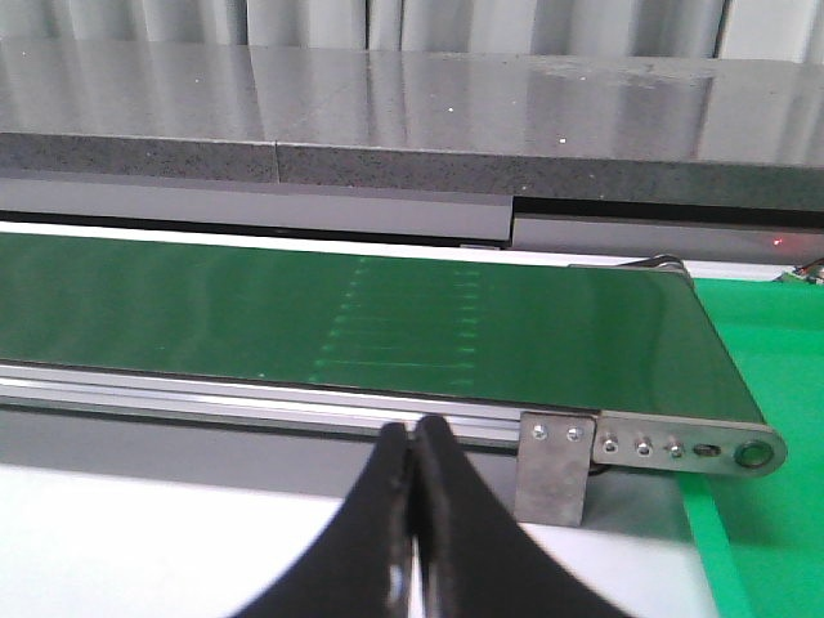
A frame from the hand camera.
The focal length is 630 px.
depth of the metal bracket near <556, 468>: 307 millimetres
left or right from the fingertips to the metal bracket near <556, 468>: Right
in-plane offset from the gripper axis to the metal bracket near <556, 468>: 68 millimetres to the right, 115 millimetres down
